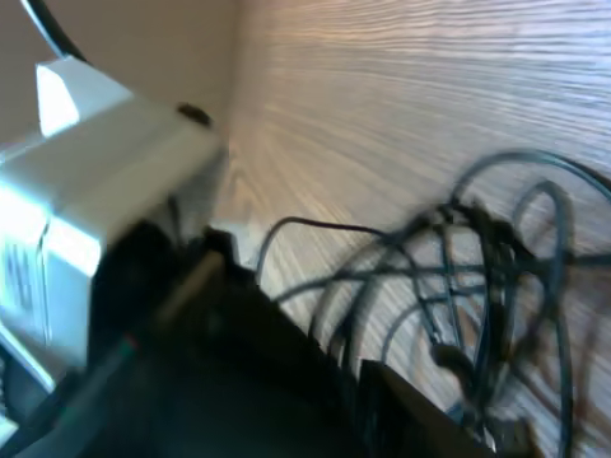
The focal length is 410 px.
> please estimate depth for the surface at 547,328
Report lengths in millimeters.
170 millimeters.
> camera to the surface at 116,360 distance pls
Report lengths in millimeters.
100 millimeters.
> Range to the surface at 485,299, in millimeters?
198 millimeters.
